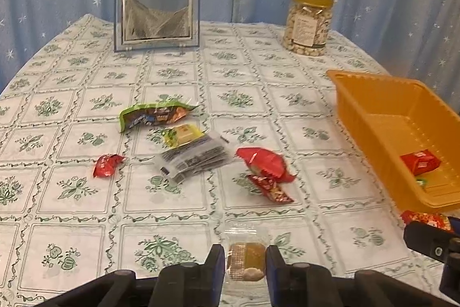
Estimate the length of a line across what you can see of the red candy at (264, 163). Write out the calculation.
Actual size ≈ 2.6 cm
Endpoints: (261, 176), (269, 151)
Apparent size = √((269 - 261)² + (176 - 151)²) = 26 px
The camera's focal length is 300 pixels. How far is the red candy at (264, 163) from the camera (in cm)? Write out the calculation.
Depth = focal length × actual size / apparent size = 300 × 2.6 / 26 = 30.0 cm
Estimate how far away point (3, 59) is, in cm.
68.9
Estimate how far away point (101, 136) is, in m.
0.361
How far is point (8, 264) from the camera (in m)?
0.215
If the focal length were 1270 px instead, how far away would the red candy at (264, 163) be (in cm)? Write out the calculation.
Depth = focal length × actual size / apparent size = 1270 × 2.6 / 26 = 127.0 cm
